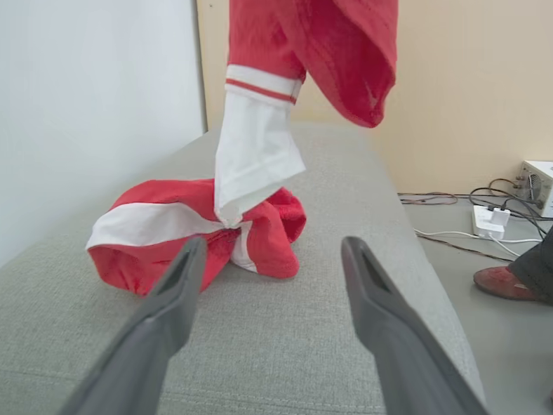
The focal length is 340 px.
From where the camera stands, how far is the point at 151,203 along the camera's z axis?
27.5 centimetres

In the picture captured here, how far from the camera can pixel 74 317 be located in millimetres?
291

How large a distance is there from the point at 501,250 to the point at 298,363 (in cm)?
110.2

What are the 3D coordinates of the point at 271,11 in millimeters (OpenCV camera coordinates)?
(-3, -115, 209)

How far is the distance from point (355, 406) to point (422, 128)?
139.8 cm

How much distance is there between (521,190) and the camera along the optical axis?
59.49 inches

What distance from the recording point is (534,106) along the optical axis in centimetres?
140.2

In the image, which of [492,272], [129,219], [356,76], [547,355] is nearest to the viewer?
[356,76]

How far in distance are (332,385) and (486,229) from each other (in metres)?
1.19

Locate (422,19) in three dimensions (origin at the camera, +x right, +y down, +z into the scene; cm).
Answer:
(53.1, -68.5, 129.6)

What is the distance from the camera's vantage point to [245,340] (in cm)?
27.6

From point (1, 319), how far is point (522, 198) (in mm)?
1792

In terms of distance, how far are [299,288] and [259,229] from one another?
0.232ft

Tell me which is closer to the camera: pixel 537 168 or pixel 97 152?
pixel 97 152

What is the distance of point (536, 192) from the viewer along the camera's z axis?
55.92 inches

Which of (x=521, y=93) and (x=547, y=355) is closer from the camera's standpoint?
(x=547, y=355)

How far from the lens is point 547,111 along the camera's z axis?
55.50 inches

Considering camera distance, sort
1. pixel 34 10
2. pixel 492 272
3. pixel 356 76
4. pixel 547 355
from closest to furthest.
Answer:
pixel 356 76 → pixel 34 10 → pixel 547 355 → pixel 492 272

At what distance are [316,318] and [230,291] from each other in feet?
0.28

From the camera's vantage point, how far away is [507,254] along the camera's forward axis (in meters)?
1.08

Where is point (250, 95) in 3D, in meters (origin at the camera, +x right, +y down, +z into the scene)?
(-0.016, -0.071, 0.225)

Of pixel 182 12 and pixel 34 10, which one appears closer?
pixel 34 10

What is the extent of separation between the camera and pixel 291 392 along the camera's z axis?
0.809 ft
